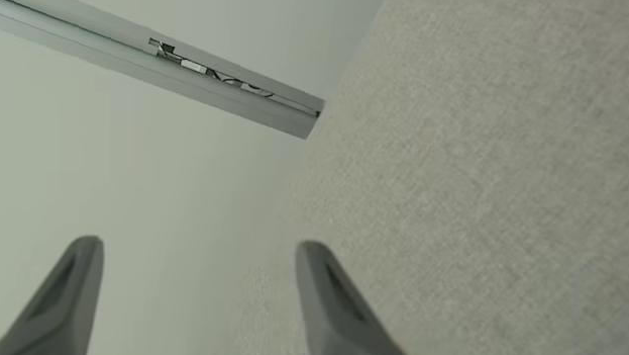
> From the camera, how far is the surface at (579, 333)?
6.5 inches, roughly.
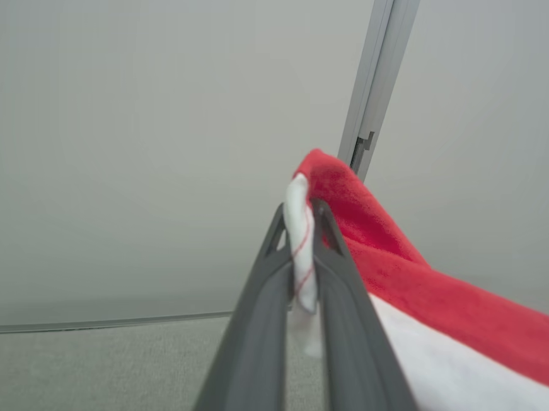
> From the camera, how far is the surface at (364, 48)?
16.9 inches, roughly.
